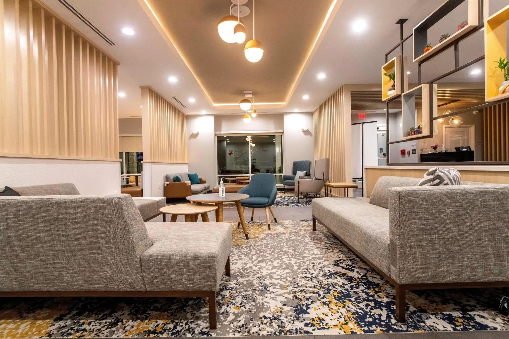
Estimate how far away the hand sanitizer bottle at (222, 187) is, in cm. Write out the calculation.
Opposite edges: (222, 177), (222, 196)
Physical size ≈ 26.2 cm
Size in pixels = 196 - 177 = 19 px
Focal length ≈ 220 px
Depth = focal length × physical size / size in pixels = 220 × 26.2 / 19 = 303.4 cm
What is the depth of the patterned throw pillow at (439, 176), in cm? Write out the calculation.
Opposite edges: (420, 180), (460, 179)
Physical size ≈ 31.5 cm
Size in pixels = √((460 - 420)² + (180 - 179)²) = 40 px
Depth = focal length × physical size / size in pixels = 220 × 31.5 / 40 = 173.2 cm
